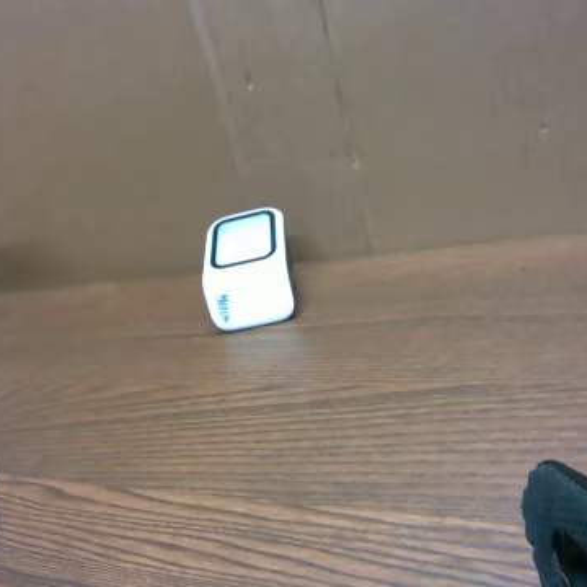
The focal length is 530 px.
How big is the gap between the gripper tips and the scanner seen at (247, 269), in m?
0.443 metres from the fingertips.
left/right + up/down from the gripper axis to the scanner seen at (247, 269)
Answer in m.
Shift 0.029 metres left and 0.131 metres down.
